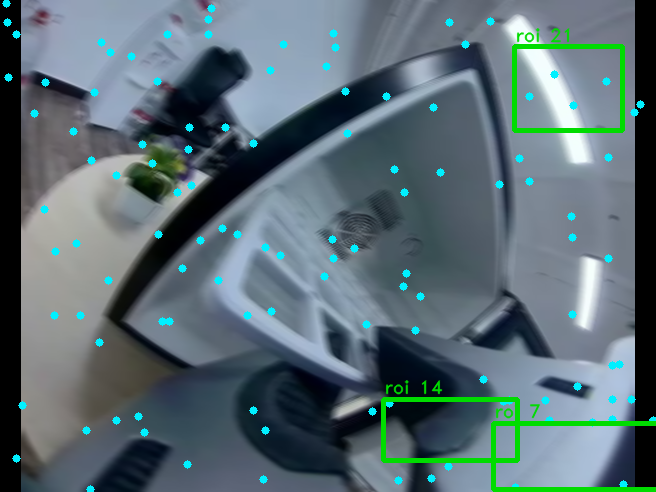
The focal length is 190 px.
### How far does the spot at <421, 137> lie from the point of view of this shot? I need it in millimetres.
Around 214 mm.

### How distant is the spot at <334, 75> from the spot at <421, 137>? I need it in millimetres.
Around 3486 mm.

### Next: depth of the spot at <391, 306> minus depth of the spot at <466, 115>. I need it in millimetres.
Around 280 mm.

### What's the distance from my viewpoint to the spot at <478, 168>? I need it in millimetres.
Around 158 mm.

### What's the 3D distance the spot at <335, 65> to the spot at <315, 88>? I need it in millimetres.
Around 490 mm.

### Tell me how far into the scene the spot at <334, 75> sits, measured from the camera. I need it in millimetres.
Around 2477 mm.

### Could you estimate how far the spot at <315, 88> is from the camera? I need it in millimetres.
Around 2565 mm.

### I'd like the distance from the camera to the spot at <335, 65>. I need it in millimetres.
Around 2226 mm.

